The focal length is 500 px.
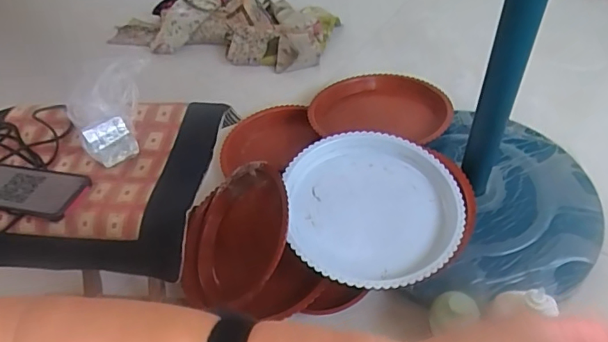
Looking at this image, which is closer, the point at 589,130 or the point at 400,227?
the point at 400,227

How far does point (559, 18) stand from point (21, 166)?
45.86 inches

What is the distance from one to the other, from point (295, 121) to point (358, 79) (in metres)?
0.176

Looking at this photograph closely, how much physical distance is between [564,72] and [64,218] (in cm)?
102.7

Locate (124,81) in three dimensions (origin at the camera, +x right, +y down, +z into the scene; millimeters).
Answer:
(-261, -130, 719)

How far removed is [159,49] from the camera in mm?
1266

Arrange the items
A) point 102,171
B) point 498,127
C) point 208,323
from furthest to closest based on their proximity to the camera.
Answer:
point 498,127 > point 102,171 > point 208,323

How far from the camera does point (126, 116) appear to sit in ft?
2.331

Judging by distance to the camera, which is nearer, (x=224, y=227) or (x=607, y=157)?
(x=224, y=227)

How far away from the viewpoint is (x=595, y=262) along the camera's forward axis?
0.804 meters

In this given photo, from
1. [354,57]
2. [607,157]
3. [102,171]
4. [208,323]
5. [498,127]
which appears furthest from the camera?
[354,57]

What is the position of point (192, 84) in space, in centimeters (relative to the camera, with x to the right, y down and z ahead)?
(-27.8, -21.6, 123.3)

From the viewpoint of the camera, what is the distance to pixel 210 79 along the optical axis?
1236 mm

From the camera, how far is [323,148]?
85.7cm

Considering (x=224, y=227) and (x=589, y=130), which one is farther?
(x=589, y=130)

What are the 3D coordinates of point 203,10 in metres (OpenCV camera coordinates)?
(-0.260, -0.413, 1.275)

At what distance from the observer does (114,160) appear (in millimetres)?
669

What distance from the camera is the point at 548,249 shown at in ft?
2.675

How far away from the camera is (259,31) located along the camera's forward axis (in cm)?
122.2

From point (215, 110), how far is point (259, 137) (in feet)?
1.110

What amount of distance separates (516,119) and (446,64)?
0.928 feet

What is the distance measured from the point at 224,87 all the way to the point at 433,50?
0.520 metres

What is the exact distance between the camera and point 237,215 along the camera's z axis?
0.843 meters
